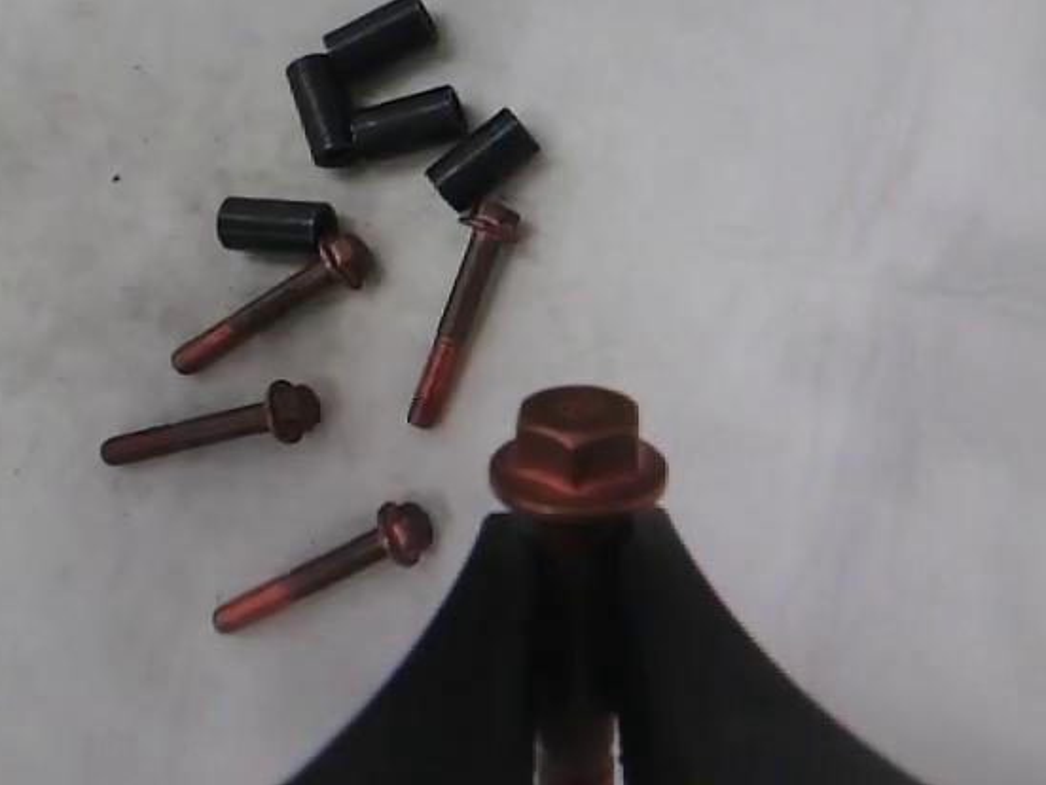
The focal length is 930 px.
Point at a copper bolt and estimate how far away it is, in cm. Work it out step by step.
Location: (404, 535)
Edges: (259, 621), (427, 517)
Apparent size = √((427 − 259)² + (621 − 517)²) = 198 px
Physical size ≈ 6.4 cm
Depth = focal length × physical size ÷ apparent size = 930 × 6.4 ÷ 198 = 30.1 cm
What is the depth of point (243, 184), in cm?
31.3
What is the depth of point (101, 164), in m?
0.322
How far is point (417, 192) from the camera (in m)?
0.302
